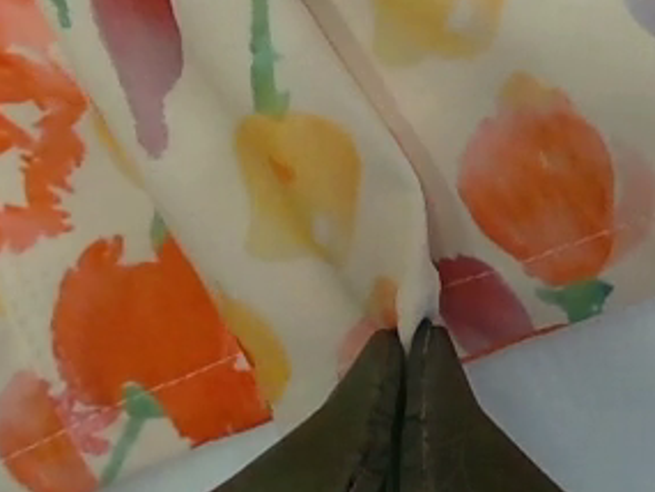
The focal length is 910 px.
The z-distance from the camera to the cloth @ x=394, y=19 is 6.0 inches.
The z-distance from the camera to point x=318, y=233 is 6.3 inches.
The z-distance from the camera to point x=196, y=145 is 6.2 inches.
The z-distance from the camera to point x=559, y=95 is 5.9 inches.
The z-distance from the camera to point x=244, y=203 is 6.3 inches.
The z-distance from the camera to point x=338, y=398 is 4.4 inches.
